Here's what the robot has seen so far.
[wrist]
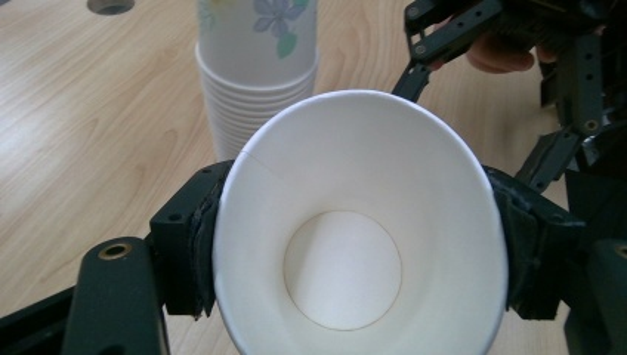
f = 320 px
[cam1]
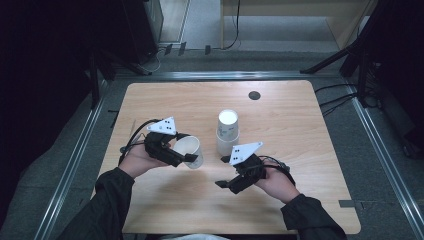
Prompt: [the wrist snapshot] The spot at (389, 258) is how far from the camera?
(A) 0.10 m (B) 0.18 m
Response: (A)

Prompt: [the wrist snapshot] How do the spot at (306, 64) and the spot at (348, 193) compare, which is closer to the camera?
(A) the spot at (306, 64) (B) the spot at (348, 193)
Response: (B)

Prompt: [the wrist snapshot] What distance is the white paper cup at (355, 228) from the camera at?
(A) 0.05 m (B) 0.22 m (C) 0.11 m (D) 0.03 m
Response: (C)

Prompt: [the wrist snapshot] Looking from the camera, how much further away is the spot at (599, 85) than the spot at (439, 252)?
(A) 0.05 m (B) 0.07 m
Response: (B)

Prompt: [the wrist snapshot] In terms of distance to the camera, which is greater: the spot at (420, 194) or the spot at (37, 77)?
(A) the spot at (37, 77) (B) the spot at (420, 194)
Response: (A)

